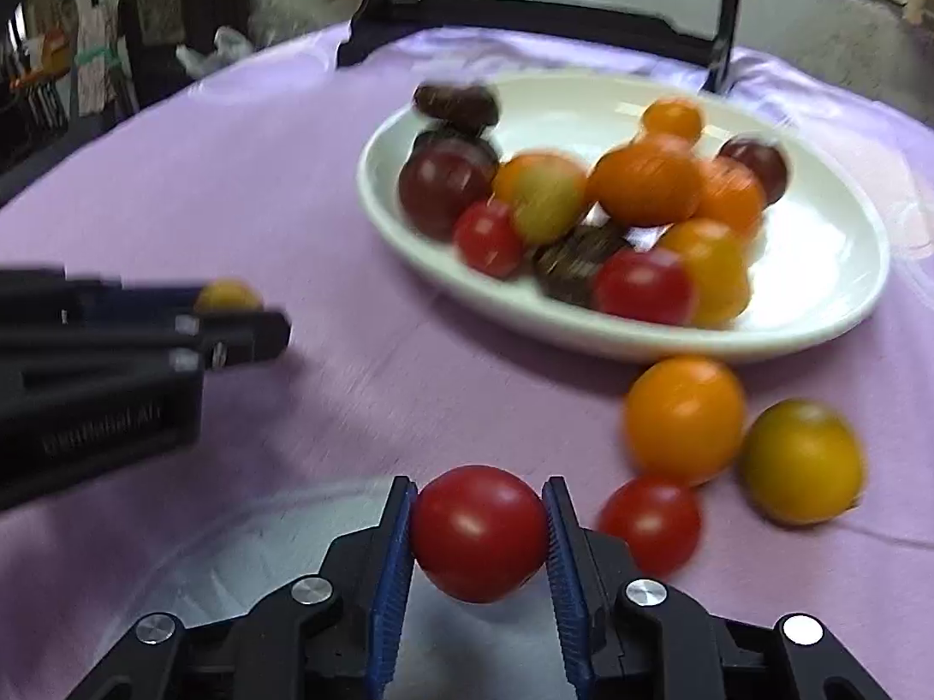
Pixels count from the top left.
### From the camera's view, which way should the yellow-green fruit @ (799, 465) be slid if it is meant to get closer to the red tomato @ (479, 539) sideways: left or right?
left

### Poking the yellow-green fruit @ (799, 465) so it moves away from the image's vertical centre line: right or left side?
left

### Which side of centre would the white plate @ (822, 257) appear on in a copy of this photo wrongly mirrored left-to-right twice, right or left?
right

